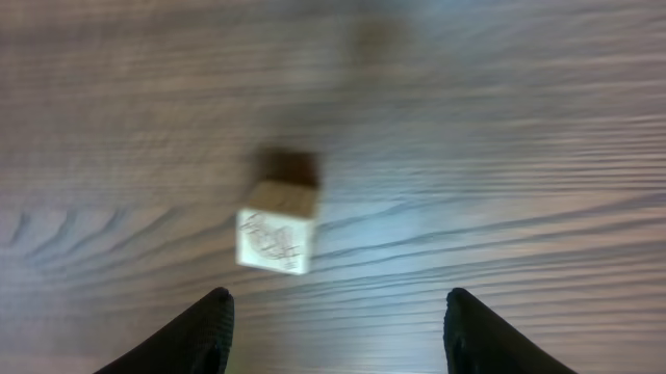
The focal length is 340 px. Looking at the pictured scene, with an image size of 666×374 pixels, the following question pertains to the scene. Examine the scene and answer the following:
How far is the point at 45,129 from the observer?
16.7cm

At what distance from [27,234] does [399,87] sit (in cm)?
22.8

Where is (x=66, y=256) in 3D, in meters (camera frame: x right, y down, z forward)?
(-0.162, 0.041, 0.202)

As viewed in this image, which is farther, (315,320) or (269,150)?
(315,320)

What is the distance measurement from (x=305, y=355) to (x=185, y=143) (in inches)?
5.79

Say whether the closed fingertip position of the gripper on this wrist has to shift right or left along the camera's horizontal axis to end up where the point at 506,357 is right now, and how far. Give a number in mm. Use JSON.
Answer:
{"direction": "right", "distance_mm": 33}

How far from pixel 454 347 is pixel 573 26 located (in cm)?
12.0

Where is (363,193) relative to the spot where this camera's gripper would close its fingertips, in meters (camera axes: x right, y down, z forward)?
(0.015, -0.031, 0.065)

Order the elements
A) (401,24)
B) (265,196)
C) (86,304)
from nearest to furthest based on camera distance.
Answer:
1. (401,24)
2. (265,196)
3. (86,304)

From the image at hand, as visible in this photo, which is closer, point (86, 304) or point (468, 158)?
point (468, 158)

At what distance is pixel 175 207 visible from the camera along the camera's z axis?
17.7 cm

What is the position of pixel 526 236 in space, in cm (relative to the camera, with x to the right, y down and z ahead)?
(9.1, 2.3, 15.9)

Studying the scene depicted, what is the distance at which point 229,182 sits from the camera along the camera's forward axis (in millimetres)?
167

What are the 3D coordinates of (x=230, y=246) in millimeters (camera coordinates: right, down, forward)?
(-56, 32, 183)

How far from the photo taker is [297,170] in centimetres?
15.9

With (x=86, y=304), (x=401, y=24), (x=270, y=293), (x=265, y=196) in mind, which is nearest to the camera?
(x=401, y=24)

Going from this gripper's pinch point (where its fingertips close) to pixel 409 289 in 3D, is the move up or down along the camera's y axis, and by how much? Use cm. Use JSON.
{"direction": "down", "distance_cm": 2.1}

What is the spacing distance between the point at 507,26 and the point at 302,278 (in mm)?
151

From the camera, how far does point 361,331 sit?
19.8 cm

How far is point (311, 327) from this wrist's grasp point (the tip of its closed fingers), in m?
0.118

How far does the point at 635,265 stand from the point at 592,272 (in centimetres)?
1.8

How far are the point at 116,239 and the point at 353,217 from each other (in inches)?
5.40

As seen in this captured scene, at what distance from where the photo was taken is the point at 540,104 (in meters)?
0.134

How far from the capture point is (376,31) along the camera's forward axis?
13.1cm

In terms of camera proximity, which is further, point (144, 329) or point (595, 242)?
point (144, 329)

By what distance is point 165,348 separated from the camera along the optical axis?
0.062 meters

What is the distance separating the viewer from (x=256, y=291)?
194 millimetres
